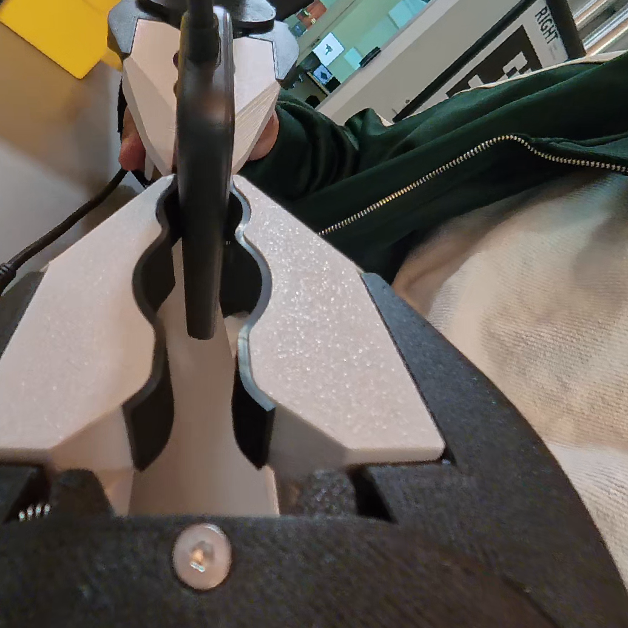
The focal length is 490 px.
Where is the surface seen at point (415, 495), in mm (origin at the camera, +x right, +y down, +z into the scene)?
(11, 21, 69)

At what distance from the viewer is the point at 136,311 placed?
8.2cm

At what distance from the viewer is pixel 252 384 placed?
0.249 feet

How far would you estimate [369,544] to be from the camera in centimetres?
5.9

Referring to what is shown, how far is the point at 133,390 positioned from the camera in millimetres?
71

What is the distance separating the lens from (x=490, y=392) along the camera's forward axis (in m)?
0.08

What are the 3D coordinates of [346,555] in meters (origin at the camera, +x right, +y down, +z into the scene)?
(0.002, 0.024, 0.058)

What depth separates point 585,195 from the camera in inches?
12.78

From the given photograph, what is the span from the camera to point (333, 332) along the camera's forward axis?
86 millimetres

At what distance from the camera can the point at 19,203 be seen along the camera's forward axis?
0.636 feet

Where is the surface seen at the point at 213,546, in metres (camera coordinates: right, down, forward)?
(-0.012, 0.024, 0.057)

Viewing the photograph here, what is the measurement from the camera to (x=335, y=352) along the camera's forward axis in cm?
8.3
